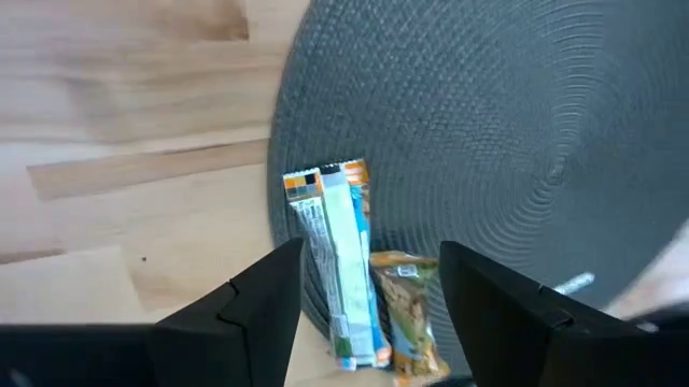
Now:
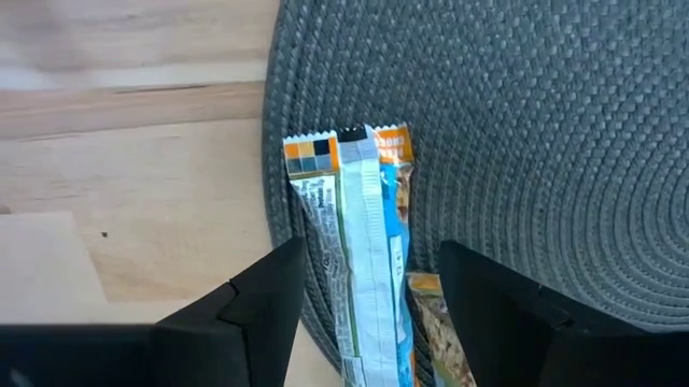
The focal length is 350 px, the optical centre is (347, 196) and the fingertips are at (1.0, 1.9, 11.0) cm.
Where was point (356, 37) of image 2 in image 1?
[328, 108]
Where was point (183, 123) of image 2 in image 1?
[209, 170]
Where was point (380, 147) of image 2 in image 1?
[347, 175]
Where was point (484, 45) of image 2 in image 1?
[404, 108]
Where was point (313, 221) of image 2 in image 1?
[308, 228]
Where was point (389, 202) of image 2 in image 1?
[357, 209]
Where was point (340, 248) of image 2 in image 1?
[329, 243]
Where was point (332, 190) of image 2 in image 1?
[320, 206]
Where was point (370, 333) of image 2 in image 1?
[352, 297]
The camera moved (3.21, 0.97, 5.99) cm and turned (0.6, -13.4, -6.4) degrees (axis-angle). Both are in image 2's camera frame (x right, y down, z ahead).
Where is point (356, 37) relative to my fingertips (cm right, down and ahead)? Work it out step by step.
Match in image 1: (328, 108)
Lens distortion: small
Corrected for the turn = (328, 108) rotated by (-0.6, 13.4, 6.4) degrees = (420, 113)
Shift in y = 113 - 37 = 76 px
Pixels from centre = 113 - 196 = -83 px
Depth = (focal length * move down - pixels from centre * move ahead) / shift = (350 * 0.97 - (-83) * 5.99) / 76 = (339.5 - (-497.17)) / 76 = 836.67 / 76 = 11.0 cm
Right of the camera = (x - centre x) * depth / focal length = (356 - 347) * 11.0 / 350 = 0.3 cm
Down from the camera = (y - centre y) * depth / focal length = (37 - 196) * 11.0 / 350 = -5.0 cm
Offset = (right, down, depth) - fingertips = (0.3, -5.0, 11.0) - (1.0, 1.9, 11.0) = (-0.7, -6.9, 0.0) cm
Between the fingers? no
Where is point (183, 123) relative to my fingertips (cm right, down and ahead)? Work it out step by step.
Match in image 1: (209, 170)
Lens distortion: small
Corrected for the turn = (209, 170) rotated by (-0.6, 13.4, 6.4) degrees = (300, 165)
Shift in x = 300 - 183 = 117 px
Pixels from centre = 300 - 347 = -47 px
Depth = (focal length * move right - pixels from centre * move ahead) / shift = (350 * 3.21 - (-47) * 5.99) / 117 = (1123.5 - (-281.53)) / 117 = 1405.03 / 117 = 12.0 cm
Right of the camera = (x - centre x) * depth / focal length = (183 - 347) * 12.0 / 350 = -5.6 cm
Down from the camera = (y - centre y) * depth / focal length = (123 - 196) * 12.0 / 350 = -2.5 cm
Offset = (right, down, depth) - fingertips = (-5.6, -2.5, 12.0) - (1.0, 1.9, 11.0) = (-6.6, -4.4, 1.0) cm
Between the fingers? no
